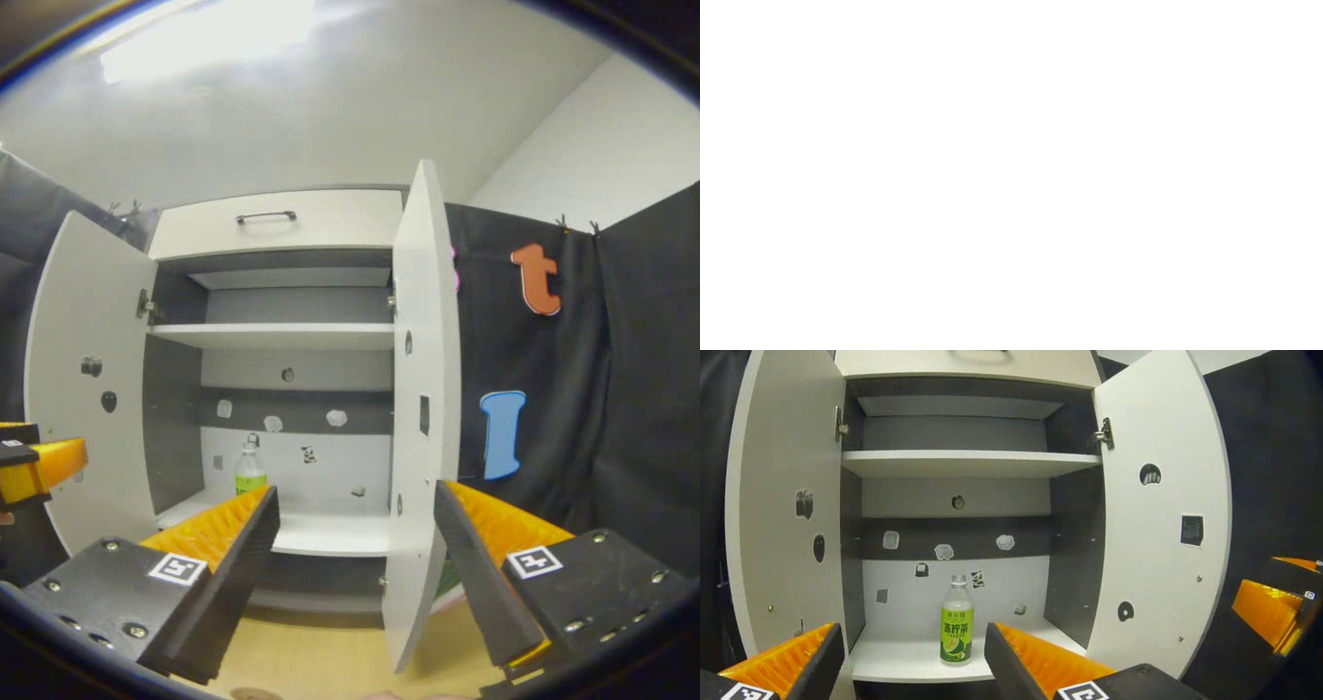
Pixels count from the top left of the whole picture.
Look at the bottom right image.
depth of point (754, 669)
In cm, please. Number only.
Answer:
6.6
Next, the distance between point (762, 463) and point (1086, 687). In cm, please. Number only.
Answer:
26.7
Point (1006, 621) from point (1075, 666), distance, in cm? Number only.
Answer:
68.0
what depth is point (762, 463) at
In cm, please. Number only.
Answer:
15.8
